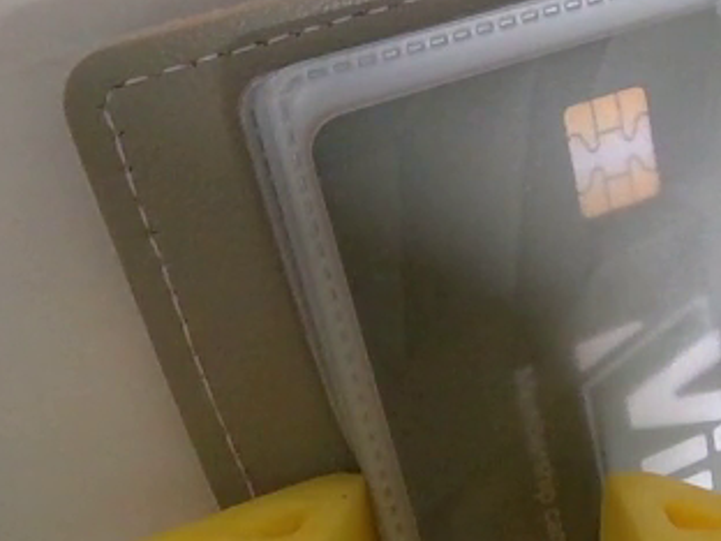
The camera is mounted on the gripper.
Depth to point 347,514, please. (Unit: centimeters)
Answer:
Roughly 8.4 centimeters.
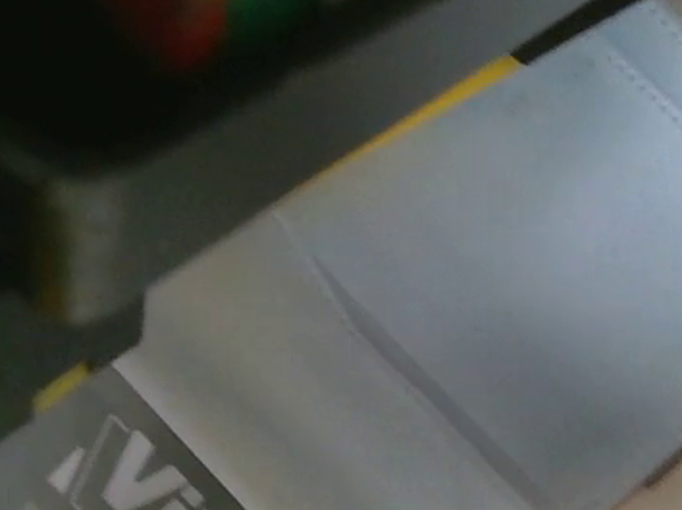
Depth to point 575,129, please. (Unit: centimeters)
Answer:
Roughly 10.3 centimeters.
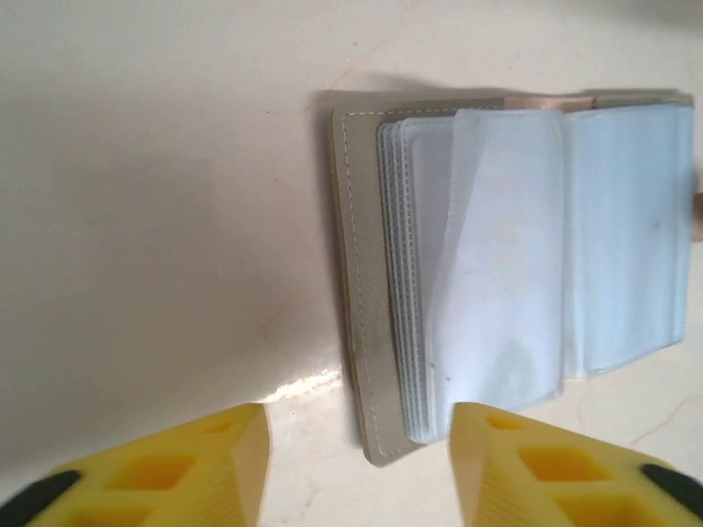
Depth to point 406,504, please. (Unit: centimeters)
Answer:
Roughly 14.2 centimeters.
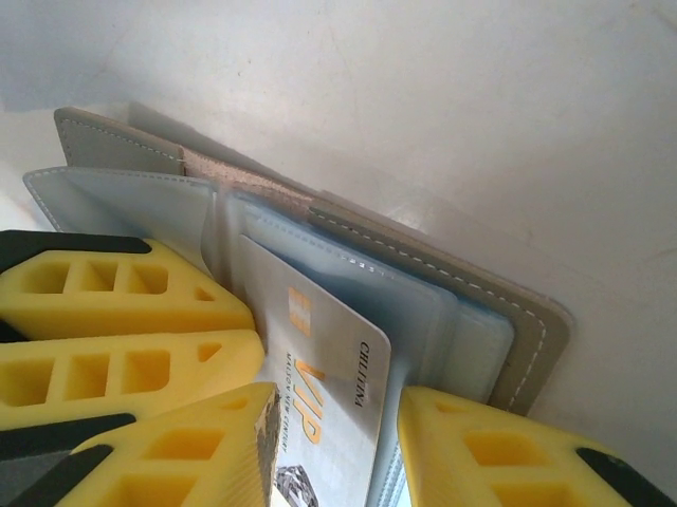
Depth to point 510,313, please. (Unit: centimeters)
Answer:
Roughly 7.8 centimeters.
